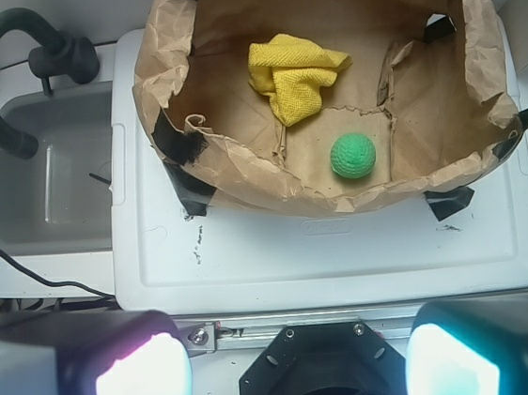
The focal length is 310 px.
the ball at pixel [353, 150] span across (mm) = 37
